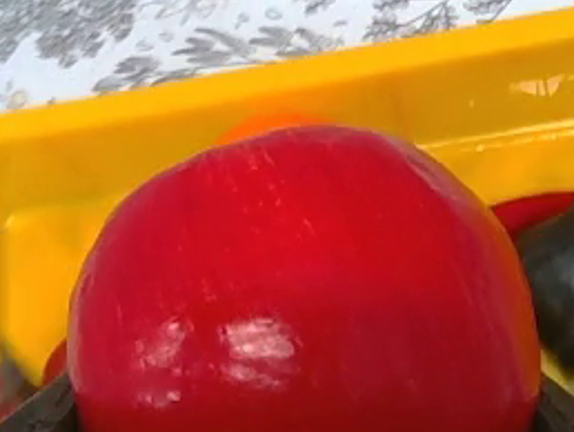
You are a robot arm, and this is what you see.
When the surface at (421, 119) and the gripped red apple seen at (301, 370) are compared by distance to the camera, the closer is the gripped red apple seen at (301, 370).
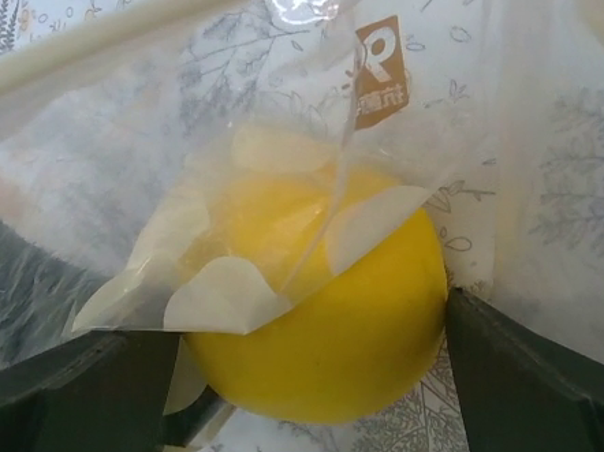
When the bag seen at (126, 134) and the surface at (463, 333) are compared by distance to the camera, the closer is the surface at (463, 333).
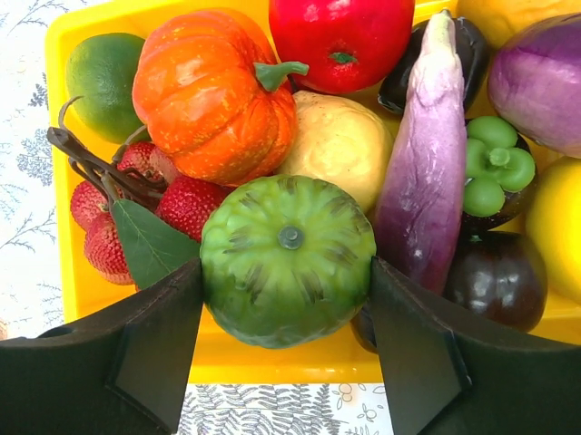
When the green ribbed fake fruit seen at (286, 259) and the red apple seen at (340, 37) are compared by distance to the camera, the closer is the green ribbed fake fruit.
